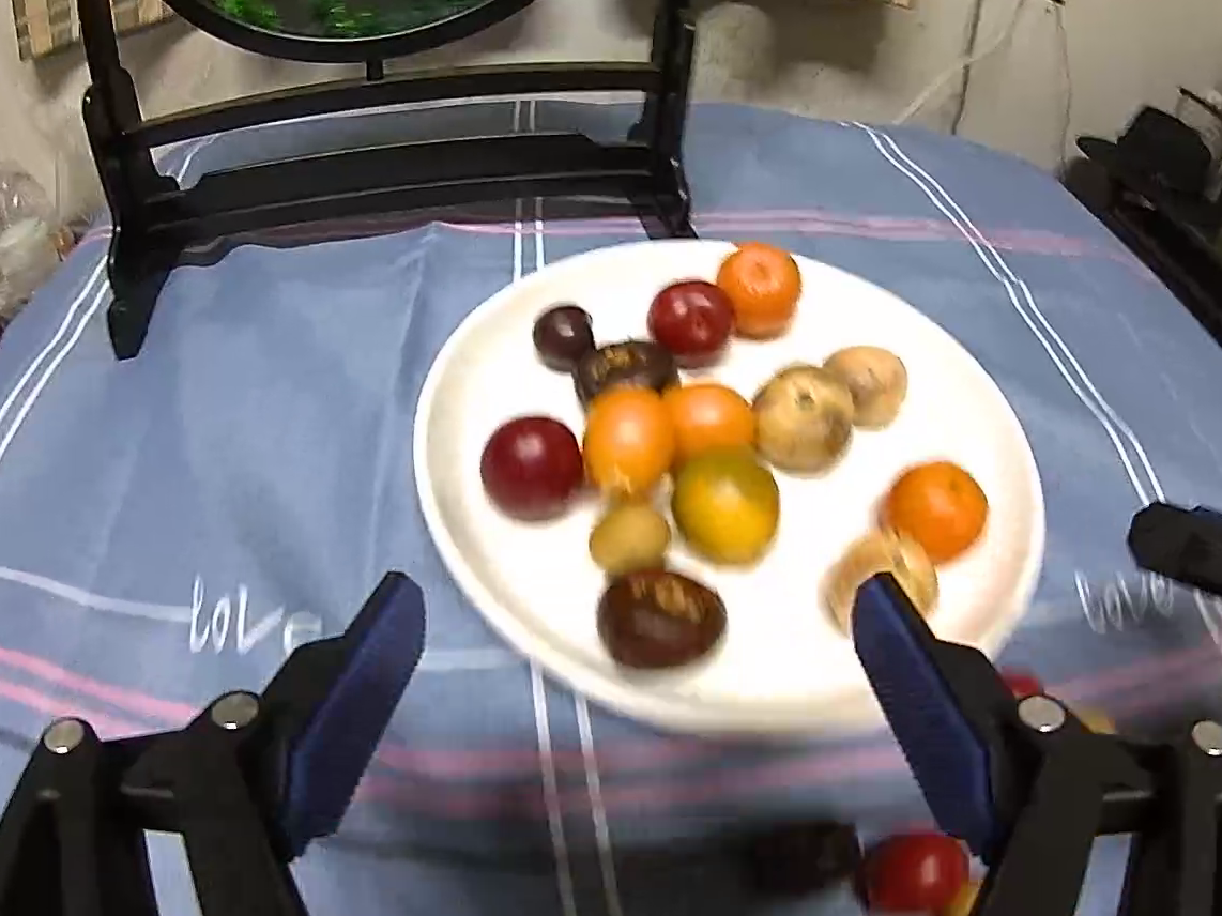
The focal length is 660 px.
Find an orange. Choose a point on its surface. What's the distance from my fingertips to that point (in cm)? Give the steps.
Where the fingertips would meet: pixel (633, 573), depth ≈ 13.1 cm
Orange: pixel (759, 287), depth ≈ 30.7 cm
Ahead = object depth - fingertip depth = 30.7 - 13.1 = 17.6 cm
Right of the fingertips ≈ 6.0 cm
Down from the fingertips ≈ -9.0 cm
Total distance = √(ahead² + right² + down²) = √(17.6² + 6.0² + (-9.0)²) = 20.7 cm
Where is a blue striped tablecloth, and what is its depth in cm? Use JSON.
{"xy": [154, 420], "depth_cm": 26.0}
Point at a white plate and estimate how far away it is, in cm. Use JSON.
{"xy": [1010, 453], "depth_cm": 25.2}
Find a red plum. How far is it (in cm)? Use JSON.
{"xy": [913, 872], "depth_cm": 13.9}
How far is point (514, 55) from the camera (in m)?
0.90
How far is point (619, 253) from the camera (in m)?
0.33
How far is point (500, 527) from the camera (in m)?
0.23
